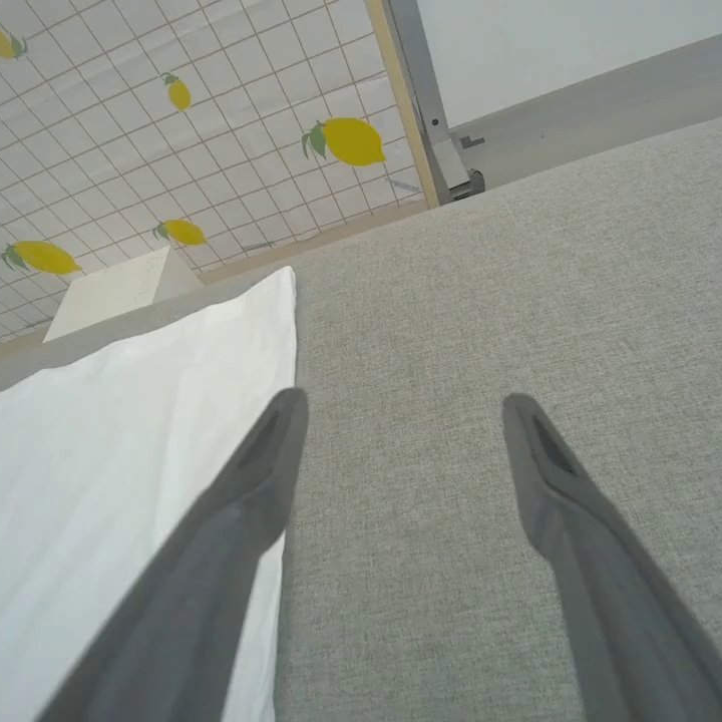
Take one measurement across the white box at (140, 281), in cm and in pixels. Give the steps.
Actual span ≈ 23.6 cm
Opposite edges: (57, 310), (187, 265)
Span in pixels = √((187 − 57)² + (310 − 265)²) = 138 px
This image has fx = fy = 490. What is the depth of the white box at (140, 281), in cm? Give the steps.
Distance = focal length × actual span / span in pixels = 490 × 23.6 / 138 = 83.8 cm
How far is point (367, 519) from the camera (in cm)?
19.9
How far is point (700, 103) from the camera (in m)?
0.843
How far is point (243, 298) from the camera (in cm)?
32.3
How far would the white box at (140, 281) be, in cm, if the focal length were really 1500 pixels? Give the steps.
Distance = focal length × actual span / span in pixels = 1500 × 23.6 / 138 = 256.5 cm
